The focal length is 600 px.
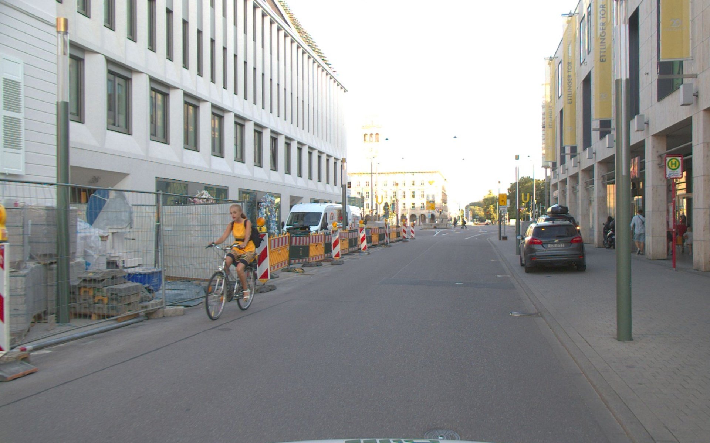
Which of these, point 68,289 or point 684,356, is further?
point 68,289

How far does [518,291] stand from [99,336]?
357 inches

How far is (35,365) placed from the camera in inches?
239

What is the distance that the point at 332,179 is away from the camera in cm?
4928

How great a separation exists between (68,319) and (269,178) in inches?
1003

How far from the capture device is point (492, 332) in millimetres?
8417

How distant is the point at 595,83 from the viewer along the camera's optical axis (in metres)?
26.9

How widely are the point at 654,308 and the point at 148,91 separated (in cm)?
1809

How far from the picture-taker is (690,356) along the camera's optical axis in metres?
6.65

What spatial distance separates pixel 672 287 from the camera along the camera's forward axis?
1295 cm

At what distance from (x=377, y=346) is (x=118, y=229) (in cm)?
834

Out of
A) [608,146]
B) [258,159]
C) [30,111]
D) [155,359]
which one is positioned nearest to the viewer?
[155,359]

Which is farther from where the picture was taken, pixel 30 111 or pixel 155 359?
pixel 30 111

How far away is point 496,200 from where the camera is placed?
47.0m

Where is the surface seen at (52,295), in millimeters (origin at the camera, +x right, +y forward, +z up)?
(-4854, 9407, -1165)

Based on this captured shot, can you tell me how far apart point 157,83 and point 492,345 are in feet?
61.9

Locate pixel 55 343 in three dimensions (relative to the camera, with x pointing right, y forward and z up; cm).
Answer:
(-385, 752, -151)

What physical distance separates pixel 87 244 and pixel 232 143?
17.6m

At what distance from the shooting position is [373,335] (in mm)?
7938

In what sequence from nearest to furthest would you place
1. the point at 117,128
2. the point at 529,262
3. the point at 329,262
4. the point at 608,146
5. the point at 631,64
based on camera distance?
the point at 631,64, the point at 529,262, the point at 117,128, the point at 329,262, the point at 608,146

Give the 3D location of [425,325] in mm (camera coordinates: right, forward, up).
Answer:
(970, 8978, -1539)

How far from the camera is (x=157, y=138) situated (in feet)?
75.4

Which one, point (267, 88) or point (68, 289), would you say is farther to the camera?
point (267, 88)
